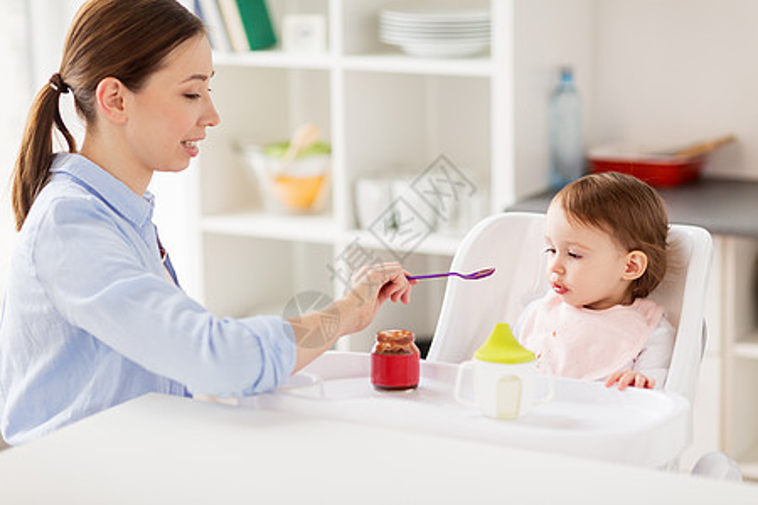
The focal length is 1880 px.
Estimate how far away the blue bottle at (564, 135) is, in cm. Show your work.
Edge pixels: (563, 67), (566, 183)
Real size ~ 22.7 cm
Apparent size = sqrt((566 - 563)**2 + (183 - 67)**2) = 116 px
Depth = focal length * real size / apparent size = 1880 * 22.7 / 116 = 367.9 cm
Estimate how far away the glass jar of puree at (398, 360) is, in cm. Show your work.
Edge pixels: (395, 329), (395, 390)
Real size ~ 8.0 cm
Apparent size = 390 - 329 = 61 px
Depth = focal length * real size / apparent size = 1880 * 8.0 / 61 = 246.6 cm
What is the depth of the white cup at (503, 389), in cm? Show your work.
Edge pixels: (454, 388), (553, 392)
Real size ~ 12.1 cm
Apparent size = sqrt((553 - 454)**2 + (392 - 388)**2) = 99 px
Depth = focal length * real size / apparent size = 1880 * 12.1 / 99 = 229.8 cm
